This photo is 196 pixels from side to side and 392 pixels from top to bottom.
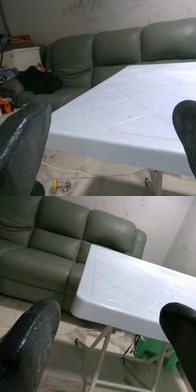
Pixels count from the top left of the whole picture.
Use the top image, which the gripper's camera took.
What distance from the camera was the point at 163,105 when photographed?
43.9 centimetres

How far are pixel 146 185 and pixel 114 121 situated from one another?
882mm

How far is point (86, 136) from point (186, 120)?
0.264 meters

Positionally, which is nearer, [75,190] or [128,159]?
[128,159]

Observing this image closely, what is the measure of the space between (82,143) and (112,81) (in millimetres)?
436

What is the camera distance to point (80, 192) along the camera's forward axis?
113.1cm

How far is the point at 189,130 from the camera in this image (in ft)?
0.285

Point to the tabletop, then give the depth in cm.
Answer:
(136, 120), 38.0 cm

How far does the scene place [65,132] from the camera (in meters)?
0.363

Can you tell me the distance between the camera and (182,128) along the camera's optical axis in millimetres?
93

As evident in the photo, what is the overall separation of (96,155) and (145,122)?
11.3 centimetres

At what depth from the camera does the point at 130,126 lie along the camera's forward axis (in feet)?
1.174

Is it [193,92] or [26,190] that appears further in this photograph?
[193,92]

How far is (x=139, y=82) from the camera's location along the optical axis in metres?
0.667

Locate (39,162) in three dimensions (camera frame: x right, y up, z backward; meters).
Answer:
(-0.026, -0.028, -0.084)

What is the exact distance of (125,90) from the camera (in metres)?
0.594

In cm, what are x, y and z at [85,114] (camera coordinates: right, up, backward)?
(-2.9, -3.8, -43.9)

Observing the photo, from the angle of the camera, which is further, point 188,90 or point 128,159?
point 188,90
